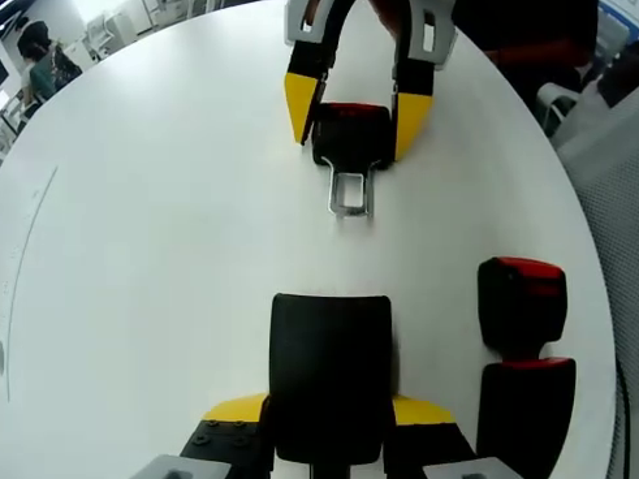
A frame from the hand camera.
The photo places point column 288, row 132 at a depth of 196 millimetres.
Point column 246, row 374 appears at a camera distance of 127 millimetres.
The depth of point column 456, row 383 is 117 millimetres.
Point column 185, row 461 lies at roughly 48 millimetres from the camera.
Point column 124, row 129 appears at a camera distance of 232 millimetres.
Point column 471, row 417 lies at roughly 107 millimetres from the camera.
